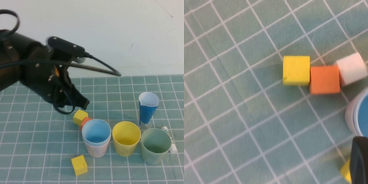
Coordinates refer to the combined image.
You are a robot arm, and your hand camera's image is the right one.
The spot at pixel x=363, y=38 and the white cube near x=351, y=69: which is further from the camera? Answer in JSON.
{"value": "spot at pixel x=363, y=38"}
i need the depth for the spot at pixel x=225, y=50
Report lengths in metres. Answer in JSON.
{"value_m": 0.368}
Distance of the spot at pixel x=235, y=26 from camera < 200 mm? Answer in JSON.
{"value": false}
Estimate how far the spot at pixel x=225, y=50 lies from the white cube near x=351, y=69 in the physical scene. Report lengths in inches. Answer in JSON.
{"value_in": 7.6}
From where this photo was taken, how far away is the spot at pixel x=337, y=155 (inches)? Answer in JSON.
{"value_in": 13.0}
